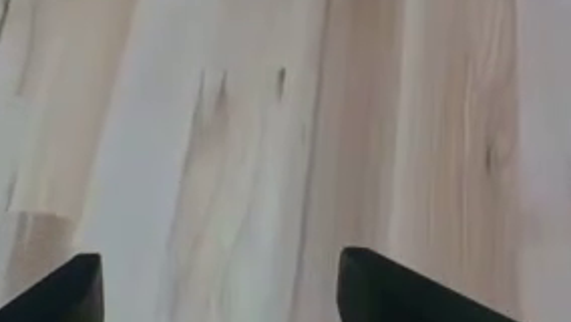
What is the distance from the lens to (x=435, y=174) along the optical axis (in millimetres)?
267

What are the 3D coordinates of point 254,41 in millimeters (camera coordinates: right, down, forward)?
(-15, -56, 308)

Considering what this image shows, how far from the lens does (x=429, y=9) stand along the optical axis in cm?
30.1

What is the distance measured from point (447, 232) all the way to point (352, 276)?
16.0 cm

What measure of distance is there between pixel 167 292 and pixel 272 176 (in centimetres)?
6.5

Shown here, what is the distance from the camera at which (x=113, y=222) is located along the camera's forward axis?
27.7cm

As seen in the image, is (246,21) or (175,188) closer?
(175,188)

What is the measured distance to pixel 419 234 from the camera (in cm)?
25.6

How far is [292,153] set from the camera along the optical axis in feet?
0.916

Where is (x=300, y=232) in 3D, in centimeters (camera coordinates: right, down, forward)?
(0.5, 2.8, 26.3)

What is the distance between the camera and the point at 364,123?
281 millimetres

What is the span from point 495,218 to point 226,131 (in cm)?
11.2

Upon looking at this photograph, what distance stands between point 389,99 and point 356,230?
0.194 ft

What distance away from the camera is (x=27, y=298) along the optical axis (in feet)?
0.267

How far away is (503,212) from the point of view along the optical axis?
0.256 m

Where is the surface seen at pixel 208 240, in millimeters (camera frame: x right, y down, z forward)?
(-32, 33, 267)

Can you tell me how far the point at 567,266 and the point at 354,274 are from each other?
0.167 m

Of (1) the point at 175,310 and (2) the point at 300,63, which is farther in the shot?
(2) the point at 300,63

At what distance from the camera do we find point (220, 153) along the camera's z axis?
0.284 m

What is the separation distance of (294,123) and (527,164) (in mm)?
90
